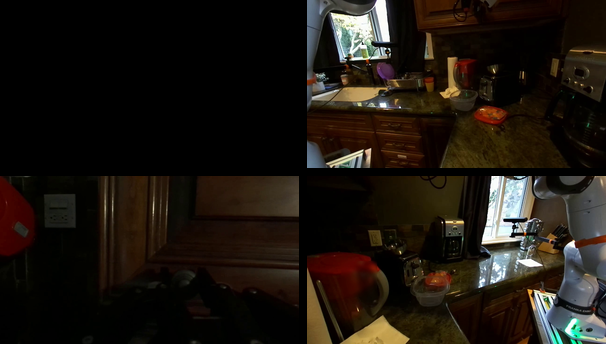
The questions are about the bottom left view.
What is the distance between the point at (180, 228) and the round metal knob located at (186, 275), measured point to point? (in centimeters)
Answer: The round metal knob located at (186, 275) lies at a distance from the point at (180, 228) of about 5.3 centimeters.
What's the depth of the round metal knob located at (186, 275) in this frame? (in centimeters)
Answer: From where the picture was taken, the round metal knob located at (186, 275) is about 15.5 centimeters away.
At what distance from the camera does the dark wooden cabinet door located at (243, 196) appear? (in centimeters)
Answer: From where the picture was taken, the dark wooden cabinet door located at (243, 196) is about 16.3 centimeters away.
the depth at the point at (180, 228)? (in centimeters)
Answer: In this image, the depth of the point at (180, 228) is roughly 18.0 centimeters.
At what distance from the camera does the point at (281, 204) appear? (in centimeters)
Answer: The image puts the point at (281, 204) at a depth of 15.9 centimeters.
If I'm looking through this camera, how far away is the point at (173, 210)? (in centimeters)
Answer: Seen from the camera, the point at (173, 210) lies at a depth of 17.9 centimeters.
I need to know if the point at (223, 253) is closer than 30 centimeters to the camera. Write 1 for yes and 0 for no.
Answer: 1
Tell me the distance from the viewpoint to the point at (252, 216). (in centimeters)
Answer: From where the picture was taken, the point at (252, 216) is about 16.4 centimeters away.
